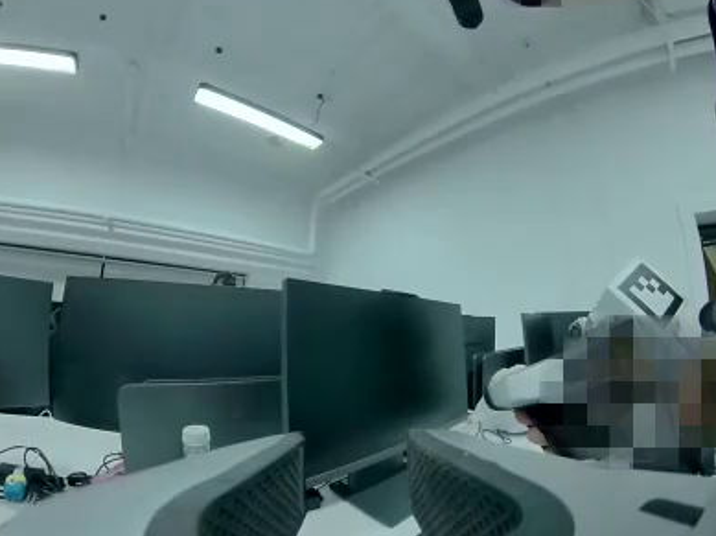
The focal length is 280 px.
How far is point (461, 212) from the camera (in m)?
2.420
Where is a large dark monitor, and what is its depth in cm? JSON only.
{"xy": [372, 363], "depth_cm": 49.2}
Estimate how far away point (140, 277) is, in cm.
288.0
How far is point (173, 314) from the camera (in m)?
0.612
